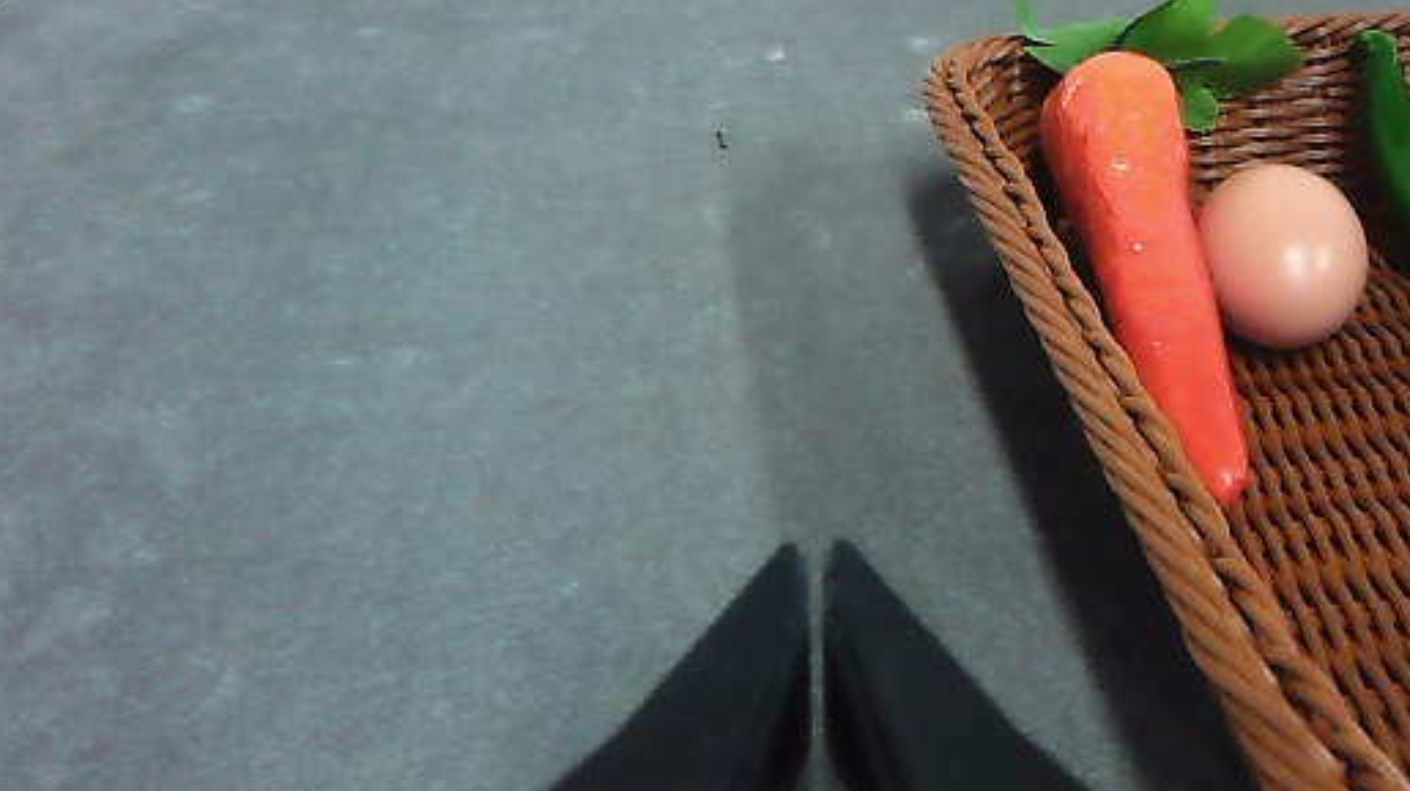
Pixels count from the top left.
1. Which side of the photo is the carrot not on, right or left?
left
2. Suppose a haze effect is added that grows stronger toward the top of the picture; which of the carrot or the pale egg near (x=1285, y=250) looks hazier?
the carrot
